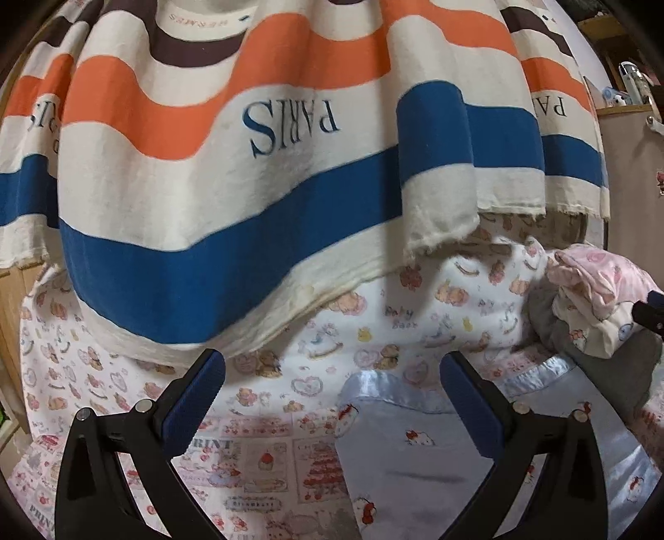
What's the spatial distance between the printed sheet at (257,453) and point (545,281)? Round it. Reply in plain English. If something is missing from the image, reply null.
The real-world distance between the printed sheet at (257,453) and point (545,281) is approximately 43 cm.
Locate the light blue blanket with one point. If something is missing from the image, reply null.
(415,457)
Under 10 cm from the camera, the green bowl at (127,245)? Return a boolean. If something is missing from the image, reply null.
null
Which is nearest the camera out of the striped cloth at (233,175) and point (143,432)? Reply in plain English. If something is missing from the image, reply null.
Looking at the striped cloth at (233,175) and point (143,432), the camera sits closer to point (143,432).
